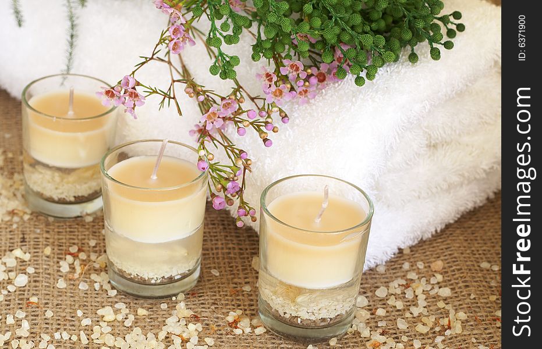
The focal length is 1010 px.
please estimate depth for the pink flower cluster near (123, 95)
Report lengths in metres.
Around 0.499 metres.

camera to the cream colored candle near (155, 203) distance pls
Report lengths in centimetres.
Around 49.0 centimetres.

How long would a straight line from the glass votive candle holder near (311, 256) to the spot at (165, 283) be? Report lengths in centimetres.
Around 9.0 centimetres.

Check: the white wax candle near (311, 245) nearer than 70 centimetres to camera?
Yes.

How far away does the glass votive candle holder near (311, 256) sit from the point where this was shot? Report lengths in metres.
Around 0.469 metres.

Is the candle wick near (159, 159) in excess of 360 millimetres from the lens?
Yes.

